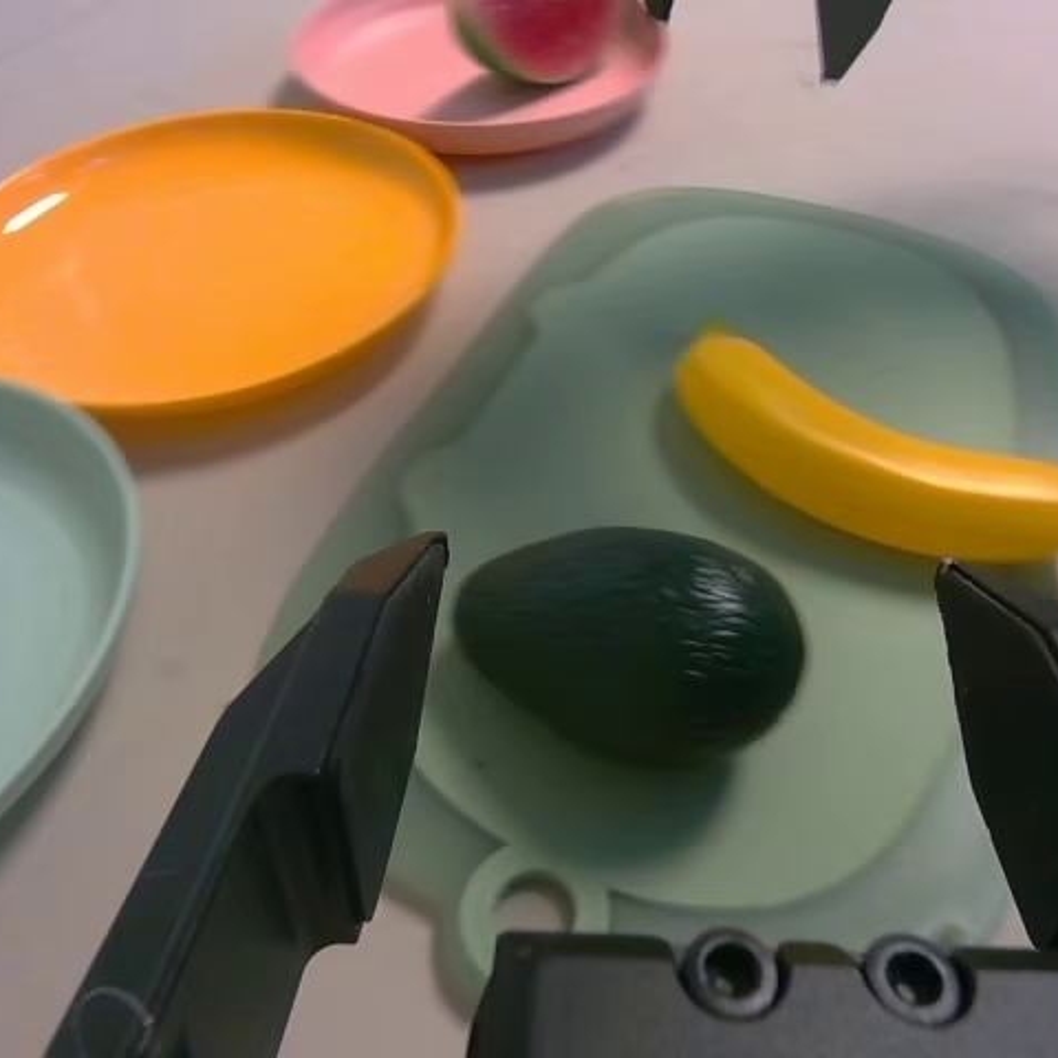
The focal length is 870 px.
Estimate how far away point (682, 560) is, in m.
0.194
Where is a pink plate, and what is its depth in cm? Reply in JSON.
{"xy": [391, 56], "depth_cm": 47.0}
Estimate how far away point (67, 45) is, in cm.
47.6
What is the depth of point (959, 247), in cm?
37.8
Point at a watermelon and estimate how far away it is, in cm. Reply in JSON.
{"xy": [538, 34], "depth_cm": 41.8}
